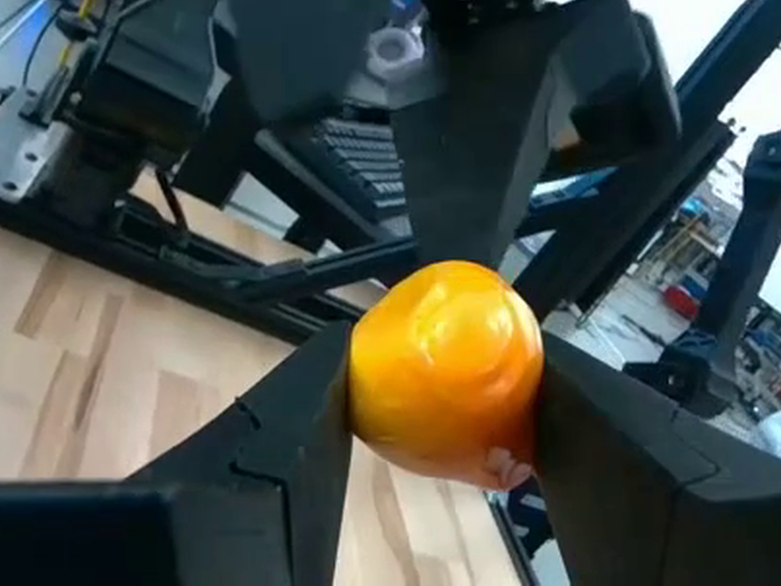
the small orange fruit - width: 1.1 in
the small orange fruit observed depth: 3.3 in
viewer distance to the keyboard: 28.6 in
